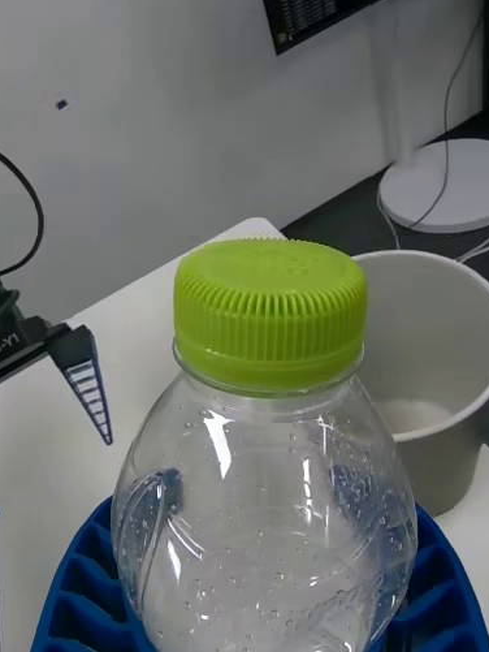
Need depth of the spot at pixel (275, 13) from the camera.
roughly 131.0 cm
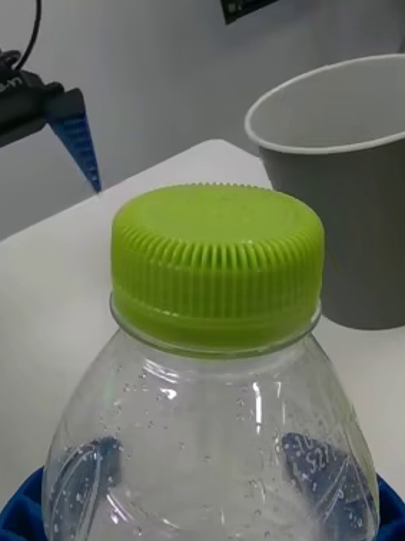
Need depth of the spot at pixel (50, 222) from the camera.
roughly 104.3 cm
